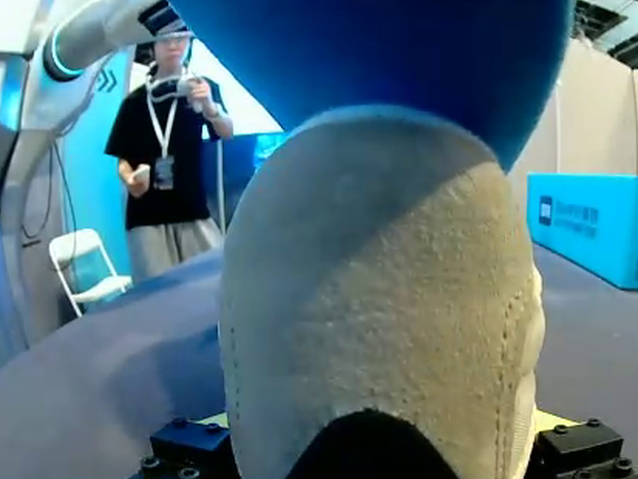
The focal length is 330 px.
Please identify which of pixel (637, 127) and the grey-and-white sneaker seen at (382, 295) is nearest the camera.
the grey-and-white sneaker seen at (382, 295)
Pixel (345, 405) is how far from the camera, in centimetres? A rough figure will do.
~5 cm
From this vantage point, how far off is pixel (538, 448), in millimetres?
~58 mm
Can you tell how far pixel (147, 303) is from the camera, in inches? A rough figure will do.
~13 in
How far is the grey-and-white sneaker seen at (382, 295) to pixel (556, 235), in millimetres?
~551 mm
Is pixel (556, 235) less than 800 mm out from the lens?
yes
